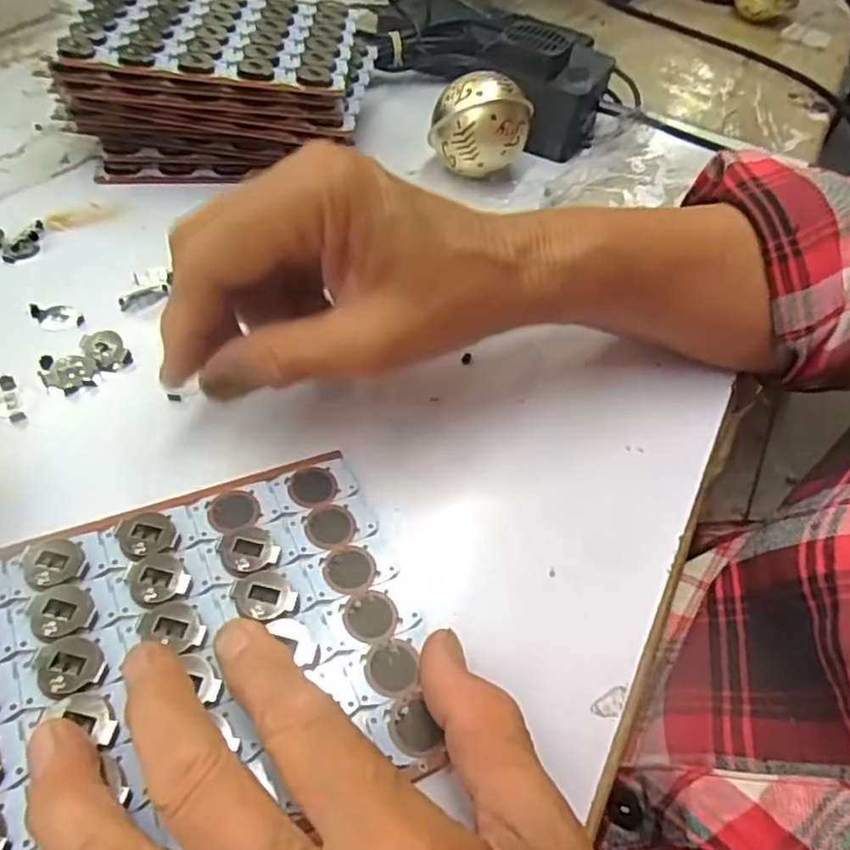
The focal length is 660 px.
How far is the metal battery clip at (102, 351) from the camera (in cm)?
28.1
